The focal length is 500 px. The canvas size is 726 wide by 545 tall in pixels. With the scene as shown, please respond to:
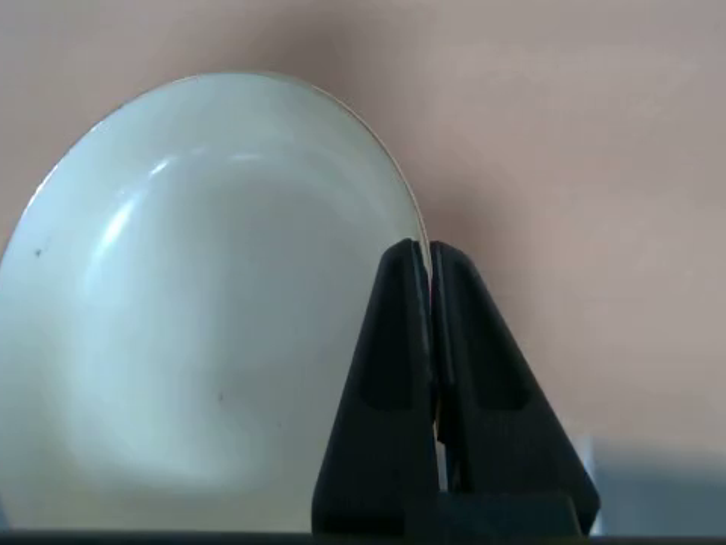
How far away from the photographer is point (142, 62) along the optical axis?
0.219 meters

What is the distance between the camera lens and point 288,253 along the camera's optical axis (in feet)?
0.552

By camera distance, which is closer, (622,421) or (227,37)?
(622,421)

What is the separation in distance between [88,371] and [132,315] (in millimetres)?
23

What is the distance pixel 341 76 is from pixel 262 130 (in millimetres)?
54

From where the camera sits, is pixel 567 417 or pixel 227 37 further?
pixel 227 37

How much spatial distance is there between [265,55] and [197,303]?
0.108 metres

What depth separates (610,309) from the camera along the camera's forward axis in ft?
0.528

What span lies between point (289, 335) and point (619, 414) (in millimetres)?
109

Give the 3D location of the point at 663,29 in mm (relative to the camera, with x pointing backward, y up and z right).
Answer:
(-181, 92, 114)

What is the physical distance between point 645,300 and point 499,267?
0.048 meters

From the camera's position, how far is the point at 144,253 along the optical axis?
0.179 meters

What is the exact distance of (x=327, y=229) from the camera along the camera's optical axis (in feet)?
0.537

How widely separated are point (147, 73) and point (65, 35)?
4.9cm

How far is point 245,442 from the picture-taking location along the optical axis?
16.4 centimetres

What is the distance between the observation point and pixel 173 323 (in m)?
0.176

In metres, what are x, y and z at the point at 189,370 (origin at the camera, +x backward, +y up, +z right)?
(-0.173, -0.033, -0.059)

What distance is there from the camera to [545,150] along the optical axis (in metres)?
0.178

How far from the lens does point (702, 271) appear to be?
0.159 meters

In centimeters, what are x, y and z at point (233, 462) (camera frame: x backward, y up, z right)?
(-16.3, -6.1, -4.2)
